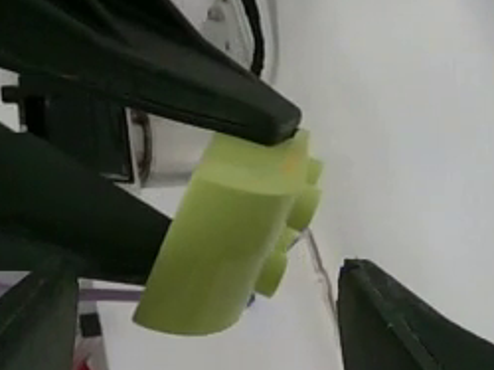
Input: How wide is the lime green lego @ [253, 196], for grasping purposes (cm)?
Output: 2.2 cm.
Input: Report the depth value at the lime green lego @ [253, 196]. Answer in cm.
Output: 13.2 cm.
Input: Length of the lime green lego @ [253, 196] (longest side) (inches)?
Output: 1.5 in.
